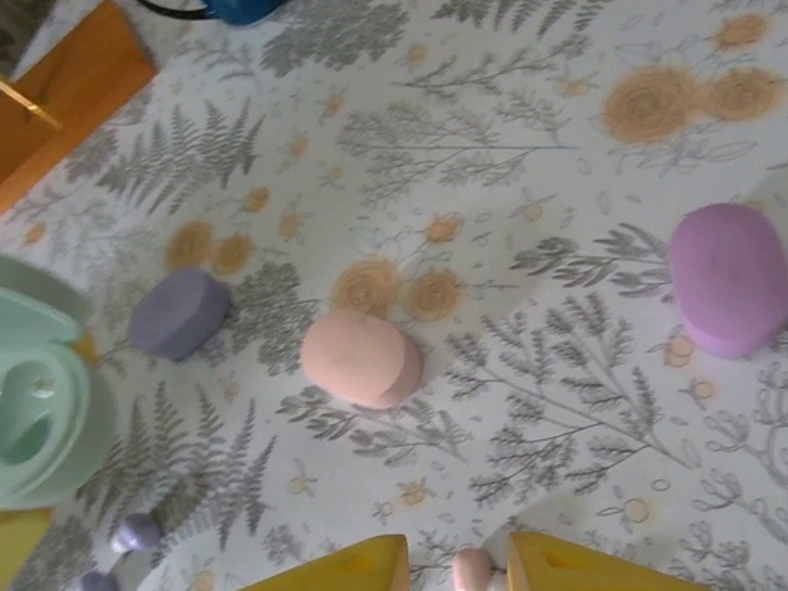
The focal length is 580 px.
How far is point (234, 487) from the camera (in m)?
0.300
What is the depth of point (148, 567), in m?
0.303
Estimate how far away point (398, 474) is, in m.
0.269
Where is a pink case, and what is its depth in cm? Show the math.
Pixel: (726, 255)
Edge pixels: (713, 206), (749, 352)
Apparent size = sqrt((749 - 713)^2 + (352 - 206)^2) = 150 px
Actual size: about 6.0 cm
Distance from the camera = focal length * actual size / apparent size = 580 * 6.0 / 150 = 23.2 cm
